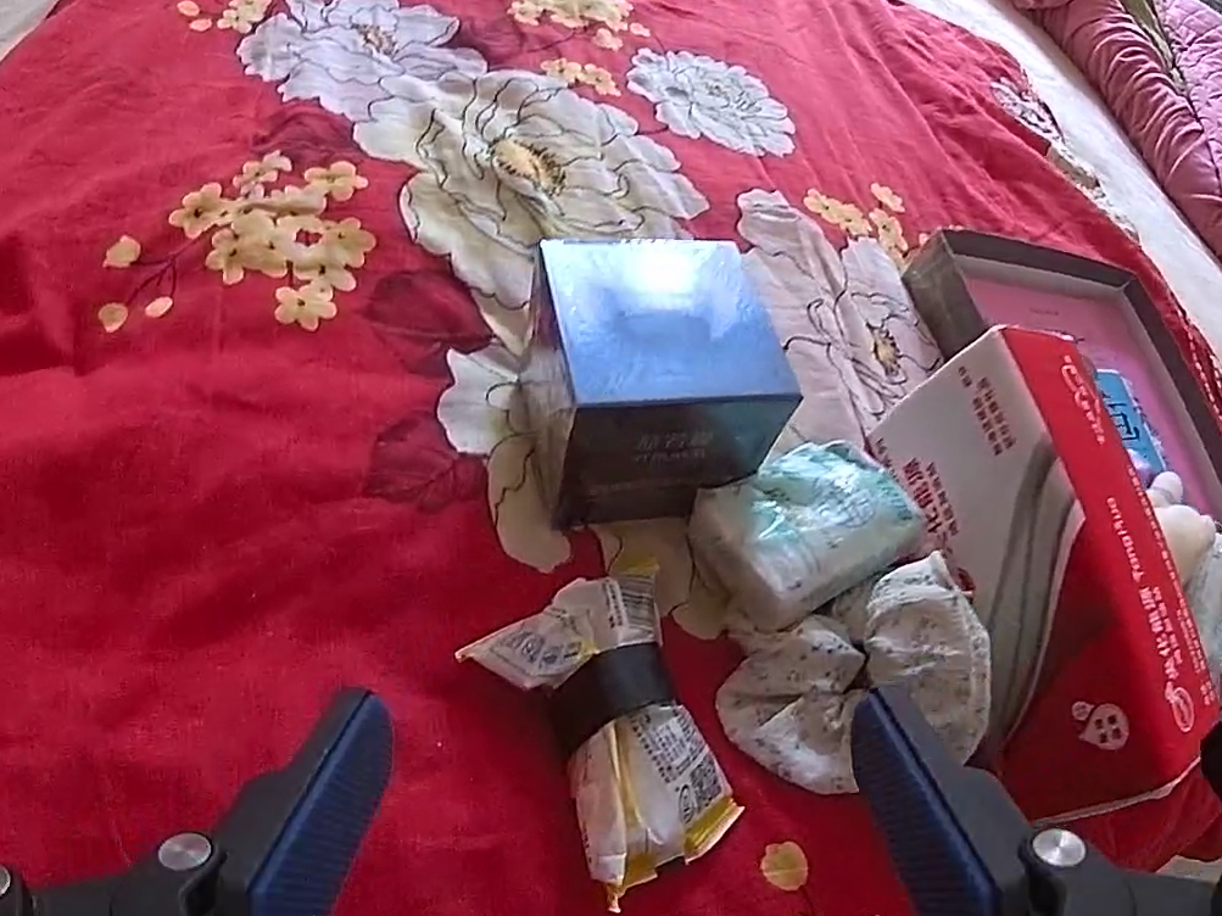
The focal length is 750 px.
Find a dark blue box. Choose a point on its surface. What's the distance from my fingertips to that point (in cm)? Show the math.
Where the fingertips would meet: pixel (626, 695), depth ≈ 13.1 cm
Dark blue box: pixel (658, 370), depth ≈ 22.3 cm
Ahead = object depth - fingertip depth = 22.3 - 13.1 = 9.2 cm
Right of the fingertips ≈ 0.9 cm
Down from the fingertips ≈ -7.4 cm
Total distance = √(ahead² + right² + down²) = √(9.2² + 0.9² + (-7.4)²) = 11.8 cm
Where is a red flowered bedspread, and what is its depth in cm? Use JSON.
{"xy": [163, 453], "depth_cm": 21.4}
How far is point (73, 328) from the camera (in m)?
0.228
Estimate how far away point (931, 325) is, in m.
0.370
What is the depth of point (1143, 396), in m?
0.417
